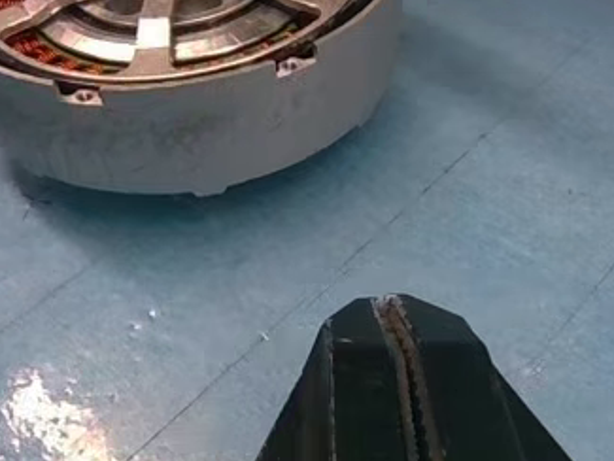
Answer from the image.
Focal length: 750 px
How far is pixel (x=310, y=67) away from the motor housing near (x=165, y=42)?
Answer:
Straight line: 2.8 cm.
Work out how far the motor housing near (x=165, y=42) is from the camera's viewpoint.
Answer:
13.7 cm or so.
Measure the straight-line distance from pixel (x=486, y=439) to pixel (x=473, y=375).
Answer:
Straight line: 0.9 cm.
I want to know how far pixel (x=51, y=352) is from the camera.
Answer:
13.1 cm or so.
